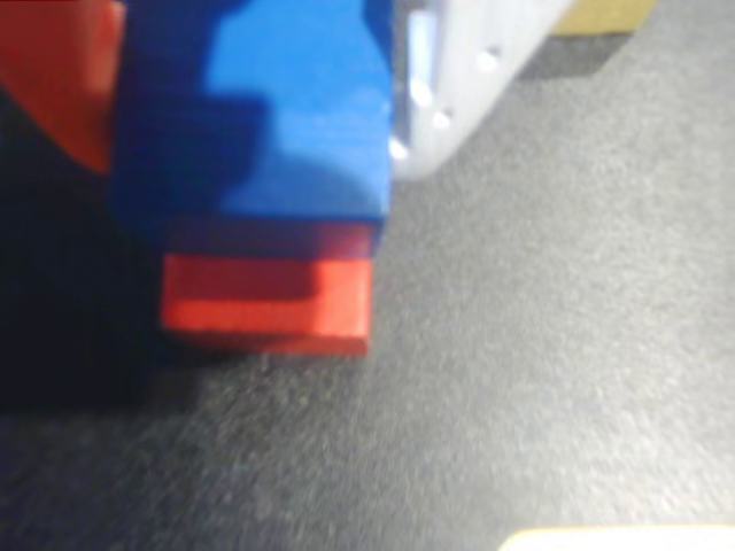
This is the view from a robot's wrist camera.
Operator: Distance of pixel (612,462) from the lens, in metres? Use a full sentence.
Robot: Pixel (612,462) lies at roughly 0.072 m from the camera.
